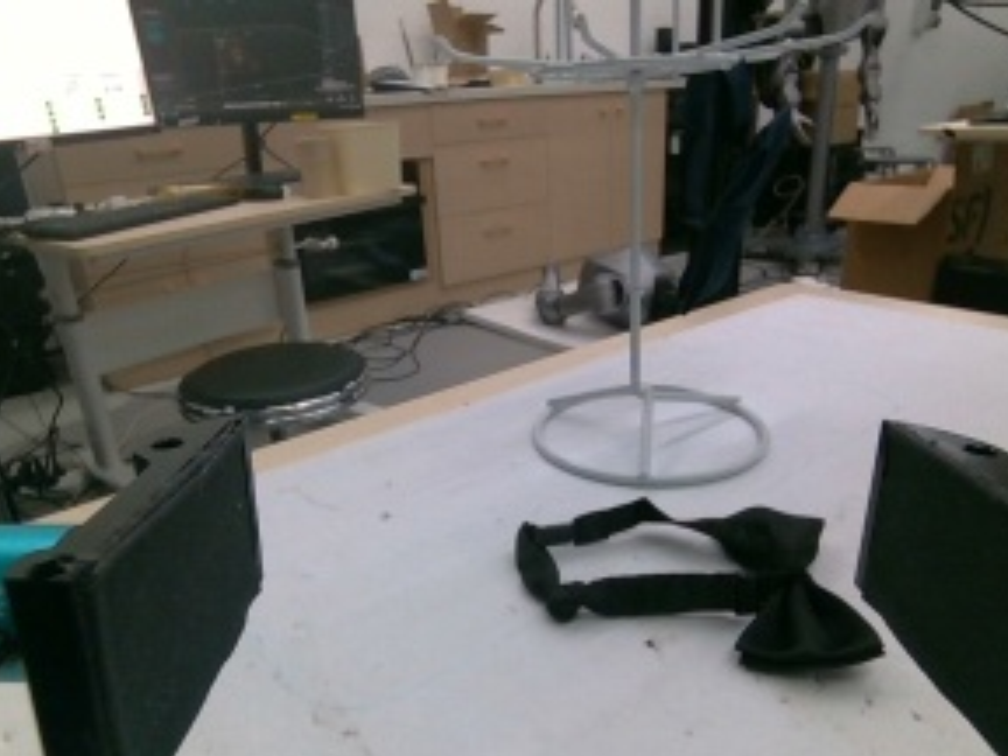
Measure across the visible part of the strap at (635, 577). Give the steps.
True size ≈ 12.1 cm
Endpoints: (521, 568), (831, 593)
Size in pixels = √((831 - 521)² + (593 - 568)²) = 311 px
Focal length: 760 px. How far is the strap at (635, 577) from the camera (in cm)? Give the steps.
Distance = focal length · true size / size in pixels = 760 · 12.1 / 311 = 29.6 cm
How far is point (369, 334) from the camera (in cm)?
287.8
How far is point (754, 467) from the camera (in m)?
0.411
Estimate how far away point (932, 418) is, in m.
0.453
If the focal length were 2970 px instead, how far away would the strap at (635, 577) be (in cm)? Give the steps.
Distance = focal length · true size / size in pixels = 2970 · 12.1 / 311 = 115.6 cm
